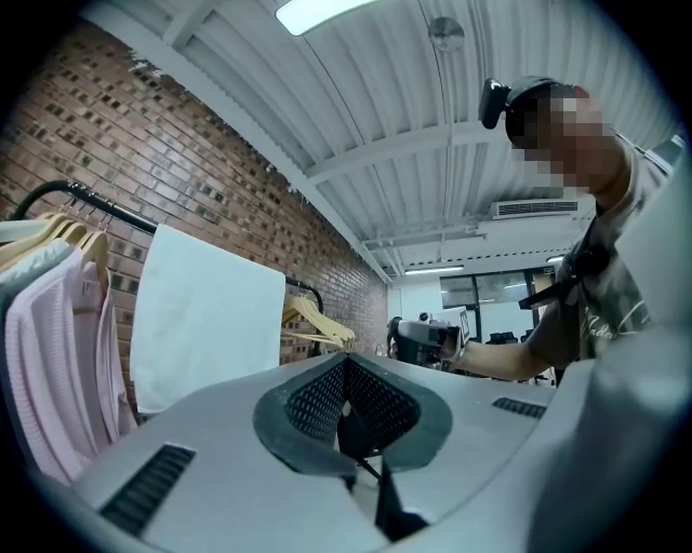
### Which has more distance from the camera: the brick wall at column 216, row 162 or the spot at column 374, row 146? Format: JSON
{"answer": "spot at column 374, row 146"}

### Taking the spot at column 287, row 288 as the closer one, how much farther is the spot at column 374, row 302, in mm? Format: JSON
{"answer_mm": 1983}

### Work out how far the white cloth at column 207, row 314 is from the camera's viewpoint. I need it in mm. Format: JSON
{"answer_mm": 324}

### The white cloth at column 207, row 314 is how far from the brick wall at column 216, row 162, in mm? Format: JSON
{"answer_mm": 878}

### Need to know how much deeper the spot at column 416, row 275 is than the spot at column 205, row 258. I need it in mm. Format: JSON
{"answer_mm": 3553}

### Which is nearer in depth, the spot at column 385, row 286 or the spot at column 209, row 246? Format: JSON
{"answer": "spot at column 209, row 246"}

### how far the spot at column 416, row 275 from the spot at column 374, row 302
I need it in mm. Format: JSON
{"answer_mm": 1540}

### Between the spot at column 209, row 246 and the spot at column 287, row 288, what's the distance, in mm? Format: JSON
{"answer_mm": 802}

